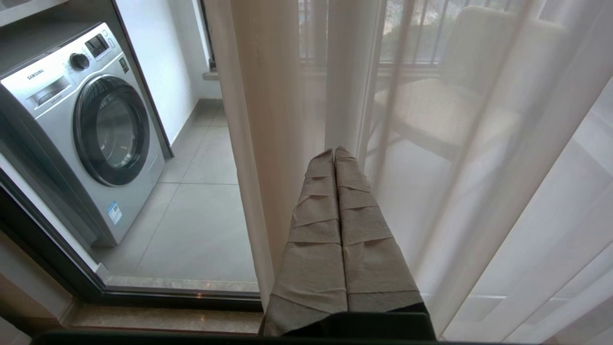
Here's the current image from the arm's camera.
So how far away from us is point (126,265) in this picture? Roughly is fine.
~4 ft.
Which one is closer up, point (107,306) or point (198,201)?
Point (107,306).
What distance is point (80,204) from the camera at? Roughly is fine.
~4 ft.
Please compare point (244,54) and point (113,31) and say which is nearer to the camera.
Point (244,54).
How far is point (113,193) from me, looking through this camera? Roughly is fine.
~4 ft.
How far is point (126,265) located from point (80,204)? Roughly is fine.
~1 ft.
